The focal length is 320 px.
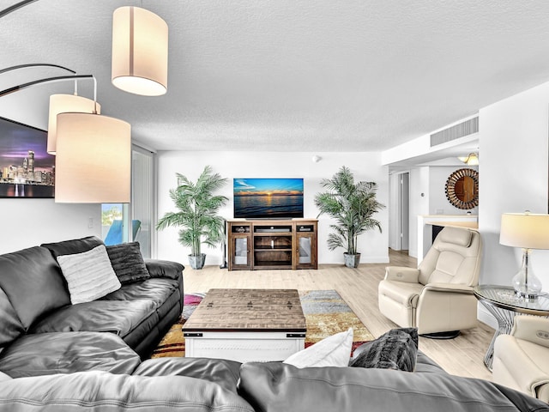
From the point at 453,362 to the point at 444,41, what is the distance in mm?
2451

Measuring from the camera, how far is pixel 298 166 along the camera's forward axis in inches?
262

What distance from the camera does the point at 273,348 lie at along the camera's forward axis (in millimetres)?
2238

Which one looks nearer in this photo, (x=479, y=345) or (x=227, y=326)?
(x=227, y=326)

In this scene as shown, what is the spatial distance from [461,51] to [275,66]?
1.30 metres

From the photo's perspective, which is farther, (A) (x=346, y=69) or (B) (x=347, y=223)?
(B) (x=347, y=223)

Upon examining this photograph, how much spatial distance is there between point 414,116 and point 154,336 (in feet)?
12.1

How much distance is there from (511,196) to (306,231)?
3.62 metres

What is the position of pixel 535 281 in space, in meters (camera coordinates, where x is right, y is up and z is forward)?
(2.06, -0.59, 2.49)

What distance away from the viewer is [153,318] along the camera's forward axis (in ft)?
8.84

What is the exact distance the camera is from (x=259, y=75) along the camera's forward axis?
2.61 meters

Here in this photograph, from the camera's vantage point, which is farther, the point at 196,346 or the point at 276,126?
the point at 276,126

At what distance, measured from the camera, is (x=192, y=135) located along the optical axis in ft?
16.3

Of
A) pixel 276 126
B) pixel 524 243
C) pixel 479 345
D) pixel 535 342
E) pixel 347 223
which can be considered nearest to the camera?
pixel 535 342

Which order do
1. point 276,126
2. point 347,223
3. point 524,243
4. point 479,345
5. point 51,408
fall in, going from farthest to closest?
point 347,223, point 276,126, point 479,345, point 524,243, point 51,408

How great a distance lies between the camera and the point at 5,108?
8.91ft

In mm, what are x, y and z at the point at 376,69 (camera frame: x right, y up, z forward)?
(799, 1069, 2484)

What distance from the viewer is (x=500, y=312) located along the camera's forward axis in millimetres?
2604

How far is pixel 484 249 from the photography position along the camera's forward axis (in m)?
3.50

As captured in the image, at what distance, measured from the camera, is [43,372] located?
156cm

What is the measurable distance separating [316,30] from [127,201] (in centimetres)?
146

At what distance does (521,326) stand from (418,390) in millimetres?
1876

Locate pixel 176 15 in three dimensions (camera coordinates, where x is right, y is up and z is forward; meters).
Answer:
(-0.54, 1.05, 1.74)
